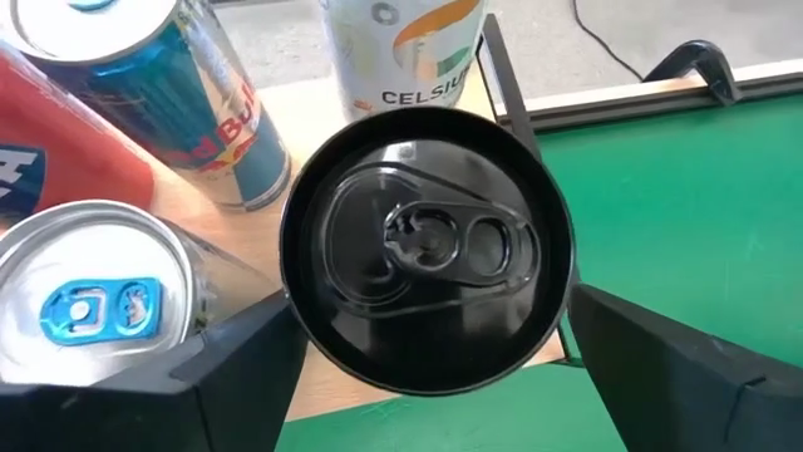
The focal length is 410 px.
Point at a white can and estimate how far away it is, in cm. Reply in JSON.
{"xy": [403, 42], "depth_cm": 11.9}
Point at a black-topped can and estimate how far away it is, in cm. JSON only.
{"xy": [428, 244], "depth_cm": 8.9}
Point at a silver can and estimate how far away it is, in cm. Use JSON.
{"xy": [118, 284], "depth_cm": 9.1}
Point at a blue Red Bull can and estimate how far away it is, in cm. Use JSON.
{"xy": [141, 55], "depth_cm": 11.2}
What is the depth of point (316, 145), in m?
0.25
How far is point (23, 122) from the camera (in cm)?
14.7
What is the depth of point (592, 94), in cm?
42.1
